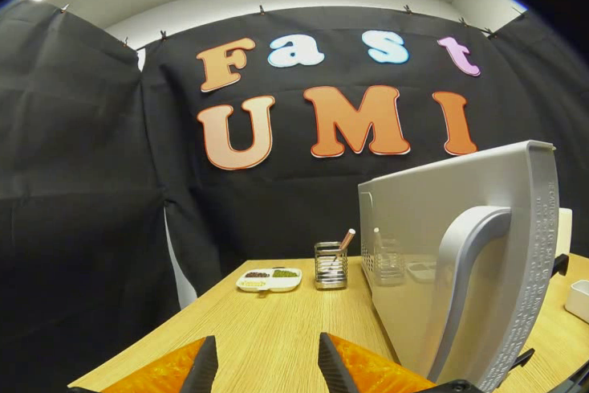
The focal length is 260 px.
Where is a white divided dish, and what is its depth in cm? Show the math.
Pixel: (249, 284)
Endpoints: (237, 279), (300, 279)
Apparent size = 300 − 237 = 63 px
True size ≈ 16.3 cm
Distance = focal length × true size ÷ apparent size = 260 × 16.3 ÷ 63 = 67.3 cm
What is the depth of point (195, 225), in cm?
108.5
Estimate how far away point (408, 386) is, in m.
0.076
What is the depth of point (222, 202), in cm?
100.5
